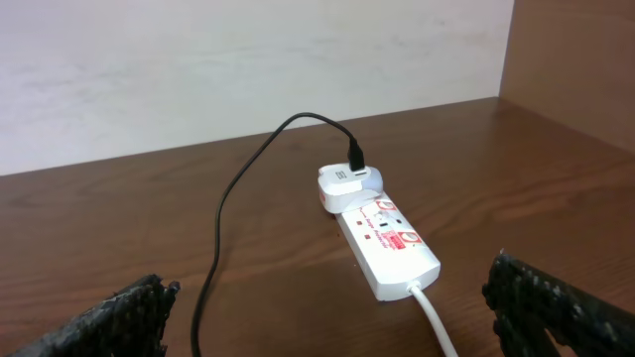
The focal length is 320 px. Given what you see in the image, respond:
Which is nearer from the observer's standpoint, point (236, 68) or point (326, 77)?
point (236, 68)

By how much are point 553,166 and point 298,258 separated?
15.00 inches

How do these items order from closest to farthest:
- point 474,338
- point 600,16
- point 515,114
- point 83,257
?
point 474,338 < point 83,257 < point 600,16 < point 515,114

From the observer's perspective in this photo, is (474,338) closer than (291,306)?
Yes

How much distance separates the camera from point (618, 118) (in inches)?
18.02

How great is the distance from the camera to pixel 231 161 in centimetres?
52.5

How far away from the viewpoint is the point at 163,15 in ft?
1.584

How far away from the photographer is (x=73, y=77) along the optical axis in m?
0.494

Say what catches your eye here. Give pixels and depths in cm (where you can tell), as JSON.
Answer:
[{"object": "socket", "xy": [392, 243], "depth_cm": 30.2}, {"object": "cord", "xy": [437, 322]}, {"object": "white adapter", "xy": [342, 183], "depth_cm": 34.3}]

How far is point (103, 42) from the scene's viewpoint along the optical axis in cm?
48.1

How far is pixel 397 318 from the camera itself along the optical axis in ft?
0.867

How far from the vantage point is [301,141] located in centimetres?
57.0

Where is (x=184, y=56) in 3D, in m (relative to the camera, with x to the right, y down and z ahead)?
(-0.210, -0.195, 0.516)

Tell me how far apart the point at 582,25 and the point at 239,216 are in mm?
576

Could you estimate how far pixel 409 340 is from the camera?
247mm

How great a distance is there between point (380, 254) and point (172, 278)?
0.206 m

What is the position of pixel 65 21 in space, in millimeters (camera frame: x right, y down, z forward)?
(-358, -224, 459)

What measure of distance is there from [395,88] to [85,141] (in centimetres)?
56.5
